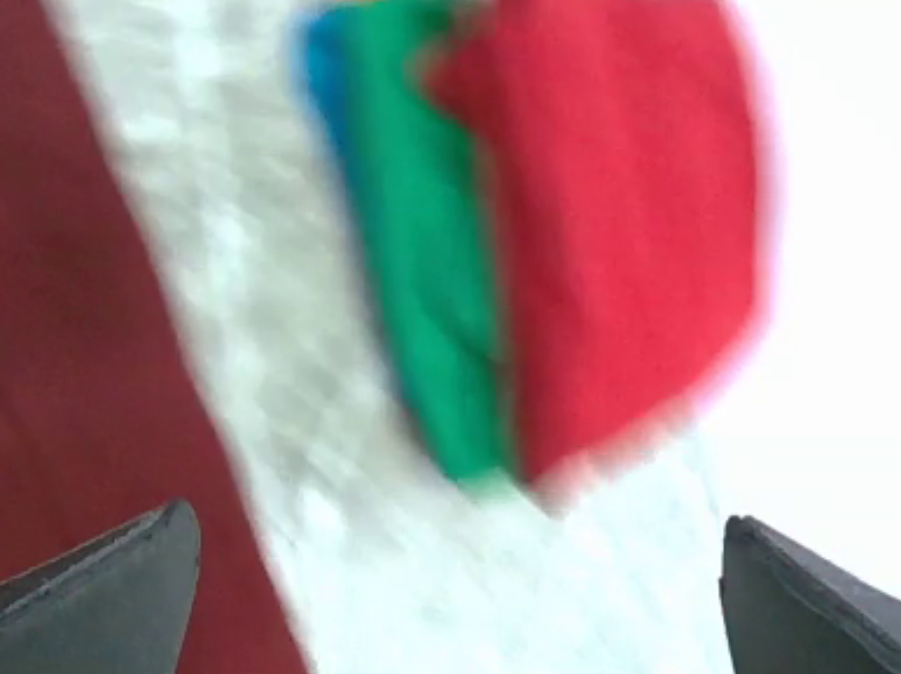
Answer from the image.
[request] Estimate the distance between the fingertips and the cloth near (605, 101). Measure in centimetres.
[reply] 25.7 cm
